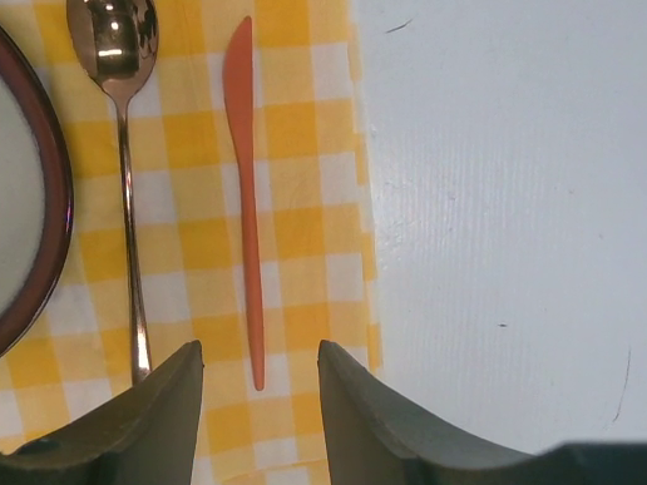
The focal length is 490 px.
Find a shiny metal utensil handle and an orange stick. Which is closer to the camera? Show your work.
Shiny metal utensil handle: pixel (141, 350), depth ≈ 25.9 cm
Orange stick: pixel (238, 68), depth ≈ 23.1 cm
Comparison: 23.1 < 25.9
Closer: orange stick
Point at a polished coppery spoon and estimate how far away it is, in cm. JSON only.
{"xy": [113, 21], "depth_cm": 20.2}
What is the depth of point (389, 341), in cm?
27.8
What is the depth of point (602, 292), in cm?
28.6
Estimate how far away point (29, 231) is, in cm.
23.4
